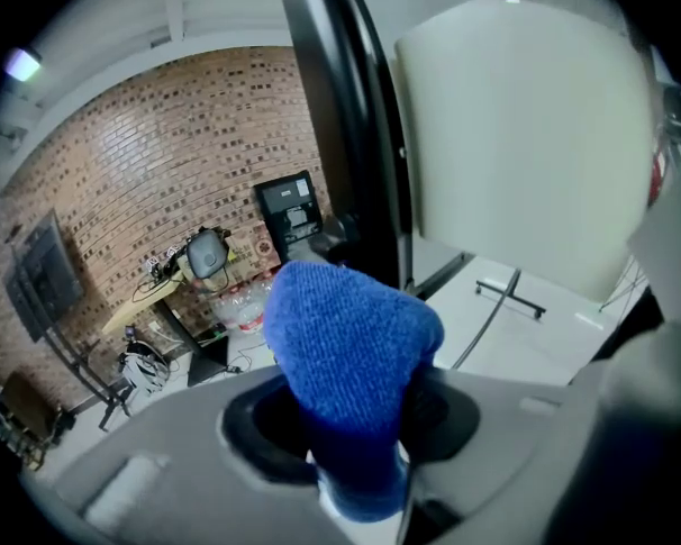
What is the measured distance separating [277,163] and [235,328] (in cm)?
126.6

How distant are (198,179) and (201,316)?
1.027m

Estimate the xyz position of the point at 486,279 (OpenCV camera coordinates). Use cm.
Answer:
(118.9, 4.6, 113.9)

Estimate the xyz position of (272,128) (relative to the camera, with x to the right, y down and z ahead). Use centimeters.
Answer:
(-51.3, -109.4, 102.4)

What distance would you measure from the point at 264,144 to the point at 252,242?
0.794 m

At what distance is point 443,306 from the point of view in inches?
40.62

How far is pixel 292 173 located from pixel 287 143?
250mm

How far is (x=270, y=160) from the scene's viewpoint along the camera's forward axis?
1102 mm

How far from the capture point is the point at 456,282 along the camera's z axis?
119.4 cm

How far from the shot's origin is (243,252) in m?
0.890

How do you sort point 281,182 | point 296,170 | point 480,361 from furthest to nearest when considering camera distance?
point 296,170 > point 281,182 > point 480,361

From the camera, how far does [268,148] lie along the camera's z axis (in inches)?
41.92

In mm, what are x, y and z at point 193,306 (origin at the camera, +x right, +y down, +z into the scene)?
(-1146, 255, 1075)

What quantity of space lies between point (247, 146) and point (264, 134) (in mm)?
162

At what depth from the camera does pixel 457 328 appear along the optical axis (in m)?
0.852

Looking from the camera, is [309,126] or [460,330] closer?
[460,330]

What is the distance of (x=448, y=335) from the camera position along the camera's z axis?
0.832m

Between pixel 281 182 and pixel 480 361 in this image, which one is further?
pixel 281 182

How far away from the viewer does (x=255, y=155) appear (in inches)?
40.75

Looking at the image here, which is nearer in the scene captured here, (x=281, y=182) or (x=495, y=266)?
(x=281, y=182)

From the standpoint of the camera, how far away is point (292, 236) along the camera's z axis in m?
1.020

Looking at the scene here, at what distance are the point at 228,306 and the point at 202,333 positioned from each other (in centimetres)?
58.5

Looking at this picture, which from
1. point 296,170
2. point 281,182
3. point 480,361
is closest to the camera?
point 480,361
